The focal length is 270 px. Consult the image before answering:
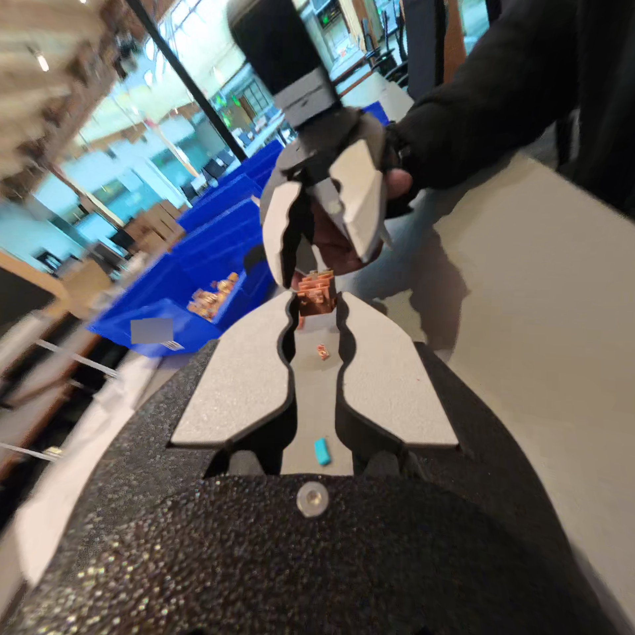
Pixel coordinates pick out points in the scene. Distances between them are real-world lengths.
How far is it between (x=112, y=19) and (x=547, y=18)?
6493mm

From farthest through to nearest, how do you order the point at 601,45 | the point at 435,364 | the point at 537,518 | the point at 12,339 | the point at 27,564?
the point at 12,339 > the point at 27,564 > the point at 601,45 > the point at 435,364 > the point at 537,518

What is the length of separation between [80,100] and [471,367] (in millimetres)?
7356

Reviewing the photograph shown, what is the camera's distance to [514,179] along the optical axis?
262 millimetres

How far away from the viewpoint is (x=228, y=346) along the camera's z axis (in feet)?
0.298

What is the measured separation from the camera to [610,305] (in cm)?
14.9

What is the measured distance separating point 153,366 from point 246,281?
9.90 inches

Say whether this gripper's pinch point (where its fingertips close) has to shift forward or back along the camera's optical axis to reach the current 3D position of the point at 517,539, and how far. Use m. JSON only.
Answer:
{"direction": "back", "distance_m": 0.095}

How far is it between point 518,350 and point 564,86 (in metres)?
0.291

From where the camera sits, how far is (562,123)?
2.080ft

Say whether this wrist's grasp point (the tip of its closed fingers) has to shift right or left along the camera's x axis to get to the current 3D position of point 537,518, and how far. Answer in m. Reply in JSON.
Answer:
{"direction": "right", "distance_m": 0.042}

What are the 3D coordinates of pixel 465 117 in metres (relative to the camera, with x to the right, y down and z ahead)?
(0.147, -0.198, 0.264)

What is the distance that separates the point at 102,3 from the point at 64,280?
5219mm

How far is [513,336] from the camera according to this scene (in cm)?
16.7

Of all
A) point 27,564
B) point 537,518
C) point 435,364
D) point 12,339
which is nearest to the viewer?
point 537,518

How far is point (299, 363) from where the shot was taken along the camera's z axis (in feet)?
0.857

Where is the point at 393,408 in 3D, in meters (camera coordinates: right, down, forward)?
(0.020, 0.024, 0.070)

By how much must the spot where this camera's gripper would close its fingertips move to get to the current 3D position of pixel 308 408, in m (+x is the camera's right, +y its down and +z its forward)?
(-0.007, 0.086, 0.078)

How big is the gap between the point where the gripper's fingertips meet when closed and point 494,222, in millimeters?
199

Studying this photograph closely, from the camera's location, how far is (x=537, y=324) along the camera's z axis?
16.3 cm

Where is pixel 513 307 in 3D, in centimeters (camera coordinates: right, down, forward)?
(13.2, -0.7, 17.8)

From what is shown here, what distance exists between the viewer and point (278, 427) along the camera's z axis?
0.230ft

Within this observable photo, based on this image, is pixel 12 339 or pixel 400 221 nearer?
pixel 400 221

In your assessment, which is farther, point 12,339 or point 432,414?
point 12,339

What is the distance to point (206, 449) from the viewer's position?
6.1cm

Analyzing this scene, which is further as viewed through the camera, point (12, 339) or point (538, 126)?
point (12, 339)

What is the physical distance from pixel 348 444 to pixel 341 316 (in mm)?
53
